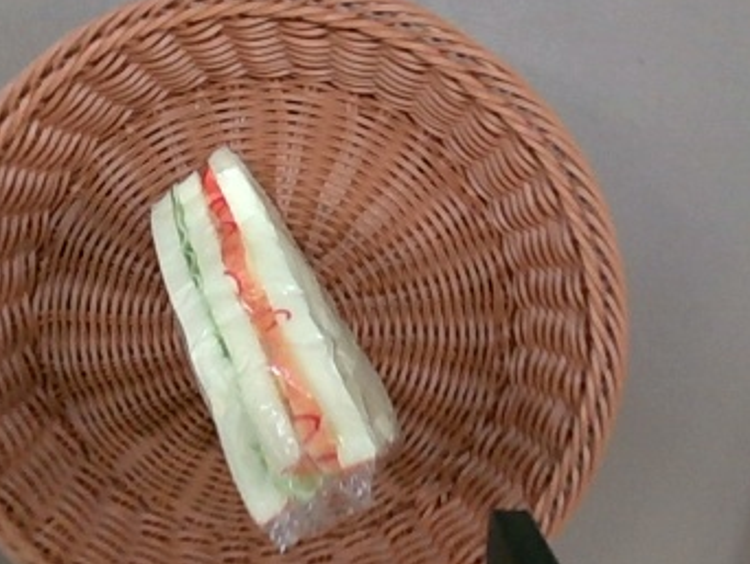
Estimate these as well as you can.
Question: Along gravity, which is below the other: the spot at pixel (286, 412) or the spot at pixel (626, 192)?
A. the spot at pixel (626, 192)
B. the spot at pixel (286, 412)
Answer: A

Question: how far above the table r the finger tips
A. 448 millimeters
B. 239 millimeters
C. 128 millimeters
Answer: B

